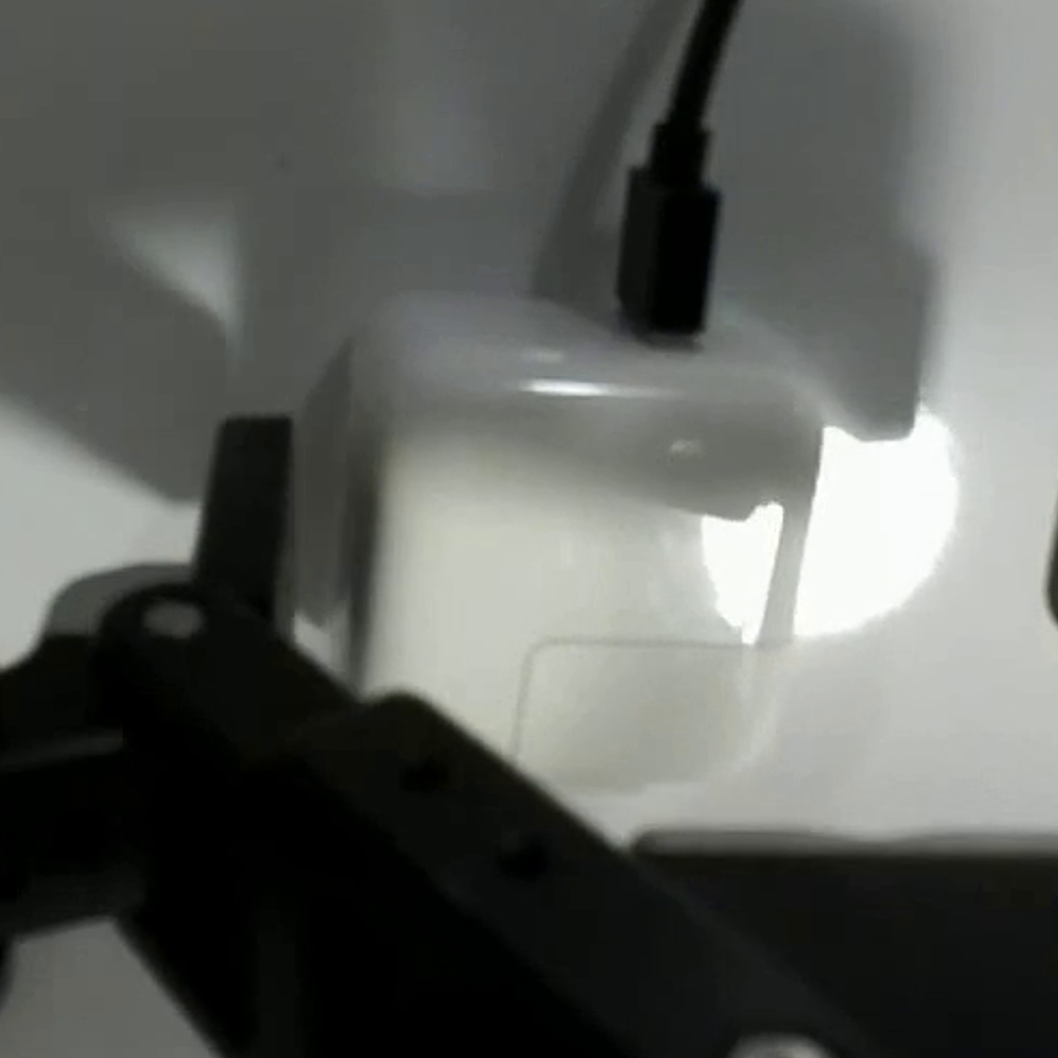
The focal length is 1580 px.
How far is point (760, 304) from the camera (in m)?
0.177
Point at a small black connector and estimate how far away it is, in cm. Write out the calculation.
Pixel: (669, 196)
Edge pixels: (658, 337), (680, 125)
Apparent span = √((680 − 658)² + (337 − 125)²) = 213 px
True span ≈ 2.1 cm
Distance = focal length × true span ÷ apparent span = 1580 × 2.1 ÷ 213 = 15.6 cm
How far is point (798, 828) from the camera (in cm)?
20.0
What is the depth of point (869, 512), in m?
0.187
